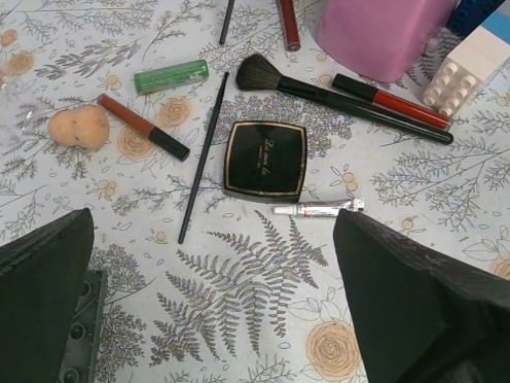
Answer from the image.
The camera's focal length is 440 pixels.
forward reach from fingertips to the thin brush at column 258, row 75 (centimetres): 23.4
approach-axis distance from fingertips to the green tube (centimetres): 23.9
the green tube left-right offset from the fingertips (centimetres; positive means right): -5.7
